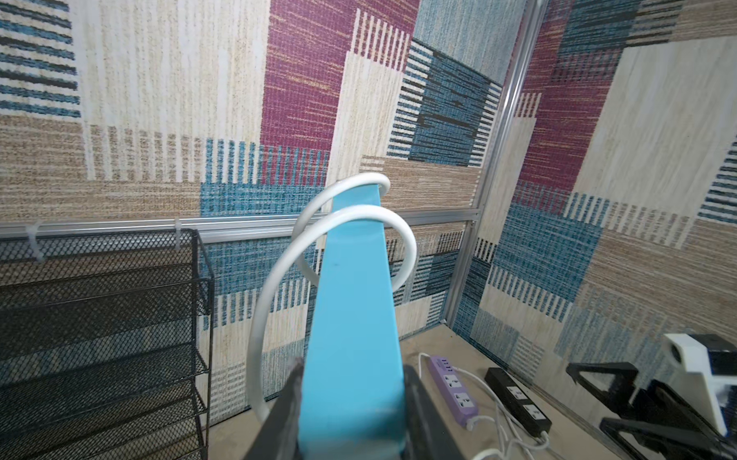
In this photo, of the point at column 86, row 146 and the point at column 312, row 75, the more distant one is the point at column 312, row 75.
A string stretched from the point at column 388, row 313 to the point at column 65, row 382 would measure 18.1 inches.
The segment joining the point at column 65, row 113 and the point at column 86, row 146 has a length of 1.3 inches.
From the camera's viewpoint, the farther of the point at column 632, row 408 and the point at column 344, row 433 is the point at column 632, row 408.
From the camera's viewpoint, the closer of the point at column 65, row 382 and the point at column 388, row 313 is the point at column 388, row 313.
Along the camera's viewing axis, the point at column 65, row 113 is 10.4 inches out.
